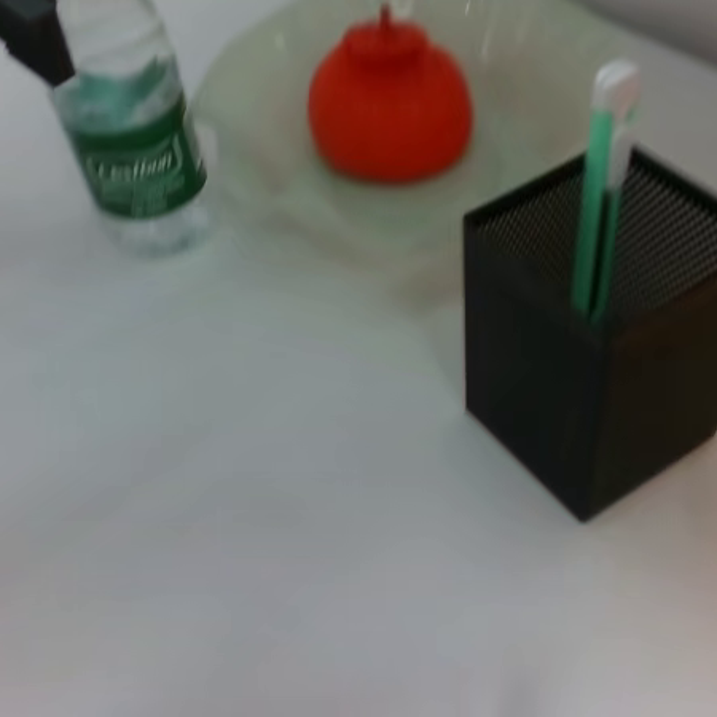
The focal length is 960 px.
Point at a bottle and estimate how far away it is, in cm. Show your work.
Position in the image: (123, 112)
Edge pixels: (60, 115), (180, 84)
Span in the image = √((180 − 60)² + (115 − 84)²) = 124 px
Physical span ≈ 5.6 cm
Depth = focal length × physical span ÷ span in the image = 960 × 5.6 ÷ 124 = 43.4 cm
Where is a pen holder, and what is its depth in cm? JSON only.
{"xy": [598, 407], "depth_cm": 31.1}
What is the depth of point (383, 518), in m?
0.371
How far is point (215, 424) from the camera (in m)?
0.411
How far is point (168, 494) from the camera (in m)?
0.389
